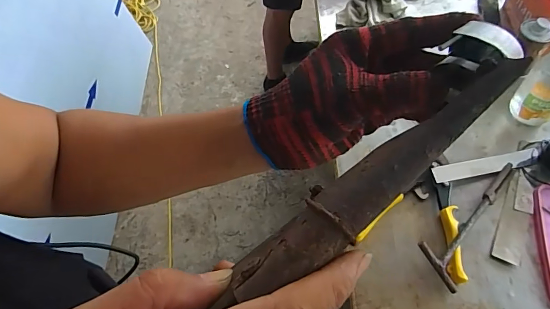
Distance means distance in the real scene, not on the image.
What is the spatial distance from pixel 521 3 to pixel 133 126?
0.725 metres

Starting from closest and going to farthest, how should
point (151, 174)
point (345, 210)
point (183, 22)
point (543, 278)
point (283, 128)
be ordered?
1. point (345, 210)
2. point (283, 128)
3. point (151, 174)
4. point (543, 278)
5. point (183, 22)

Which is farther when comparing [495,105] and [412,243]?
[495,105]

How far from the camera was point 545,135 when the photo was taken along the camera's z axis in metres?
0.619

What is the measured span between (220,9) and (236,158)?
6.255ft

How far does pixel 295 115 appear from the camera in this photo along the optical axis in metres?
0.265

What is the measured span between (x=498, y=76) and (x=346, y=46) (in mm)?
123

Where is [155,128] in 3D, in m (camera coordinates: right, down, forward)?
(-0.099, -0.022, 0.326)

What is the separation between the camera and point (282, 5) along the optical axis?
1.272m

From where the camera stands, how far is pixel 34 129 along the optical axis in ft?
1.017

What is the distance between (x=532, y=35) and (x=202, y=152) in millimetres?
607

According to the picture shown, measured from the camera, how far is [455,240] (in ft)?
1.663

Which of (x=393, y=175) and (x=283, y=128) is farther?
(x=283, y=128)

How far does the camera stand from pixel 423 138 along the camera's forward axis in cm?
16.2

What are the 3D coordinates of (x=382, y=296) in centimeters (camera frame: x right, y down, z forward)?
(14.4, 19.0, 50.9)

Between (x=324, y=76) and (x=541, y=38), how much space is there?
0.550 m

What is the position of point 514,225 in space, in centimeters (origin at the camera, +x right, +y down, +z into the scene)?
(34.1, 10.1, 53.8)

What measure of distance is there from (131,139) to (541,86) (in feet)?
1.880

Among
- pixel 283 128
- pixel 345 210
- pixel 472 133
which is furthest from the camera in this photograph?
pixel 472 133

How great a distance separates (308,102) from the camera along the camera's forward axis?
260mm

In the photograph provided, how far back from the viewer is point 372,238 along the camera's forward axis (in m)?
0.556

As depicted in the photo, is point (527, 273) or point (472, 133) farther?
point (472, 133)

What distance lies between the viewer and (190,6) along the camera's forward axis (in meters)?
2.069
